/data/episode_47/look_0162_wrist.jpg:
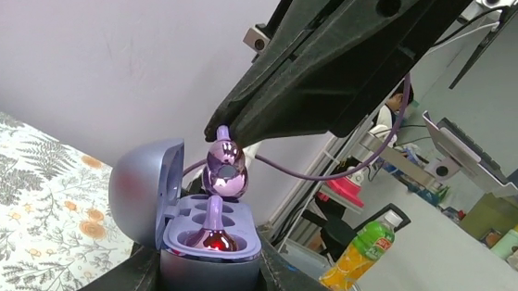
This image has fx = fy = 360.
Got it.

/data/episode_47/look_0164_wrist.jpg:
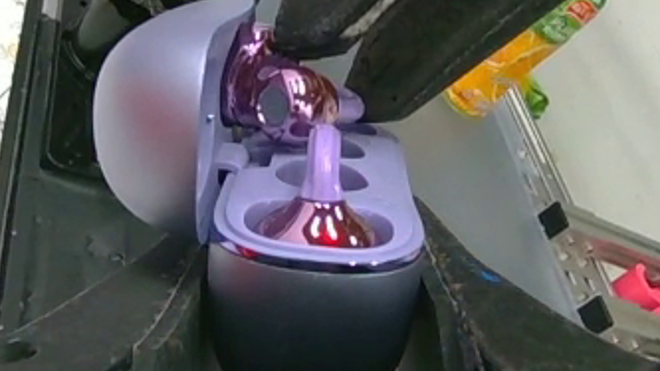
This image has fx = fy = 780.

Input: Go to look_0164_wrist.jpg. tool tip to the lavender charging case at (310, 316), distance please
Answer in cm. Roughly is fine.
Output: approx. 6 cm
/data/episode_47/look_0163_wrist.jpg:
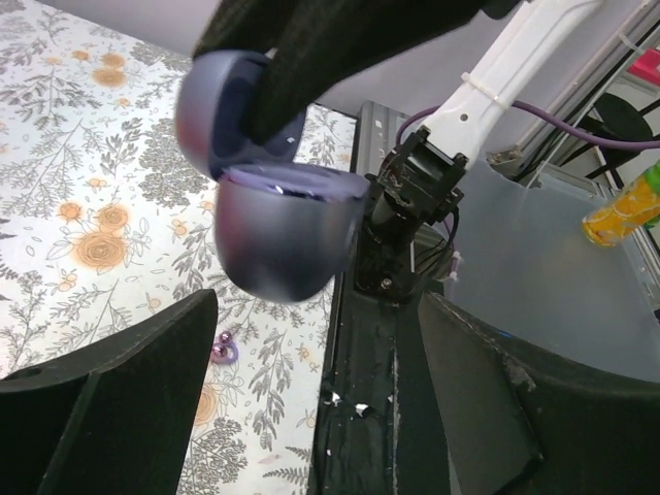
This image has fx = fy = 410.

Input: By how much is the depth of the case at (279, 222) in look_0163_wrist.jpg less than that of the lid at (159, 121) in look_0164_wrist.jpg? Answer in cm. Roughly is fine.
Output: 3 cm
